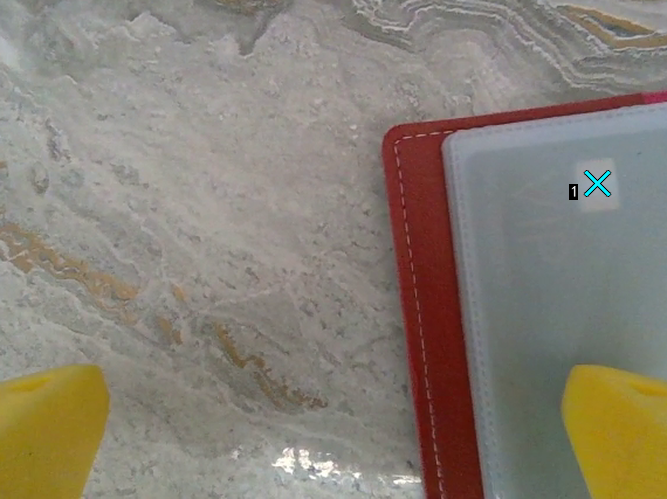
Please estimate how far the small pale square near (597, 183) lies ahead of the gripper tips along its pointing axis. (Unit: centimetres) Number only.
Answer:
3.0
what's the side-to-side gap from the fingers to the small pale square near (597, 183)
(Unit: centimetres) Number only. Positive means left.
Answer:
-6.0
